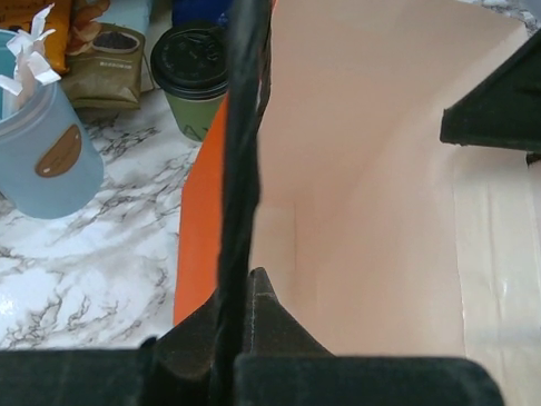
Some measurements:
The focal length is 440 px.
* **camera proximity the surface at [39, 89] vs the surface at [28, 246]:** the surface at [39, 89]
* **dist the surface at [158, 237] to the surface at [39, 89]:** 18.1 centimetres
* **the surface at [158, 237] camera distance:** 45.7 centimetres
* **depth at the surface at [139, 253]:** 44.8 centimetres
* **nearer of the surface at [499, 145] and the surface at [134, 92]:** the surface at [499, 145]
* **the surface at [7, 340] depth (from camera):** 40.2 centimetres
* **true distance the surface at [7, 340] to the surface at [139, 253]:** 14.6 centimetres
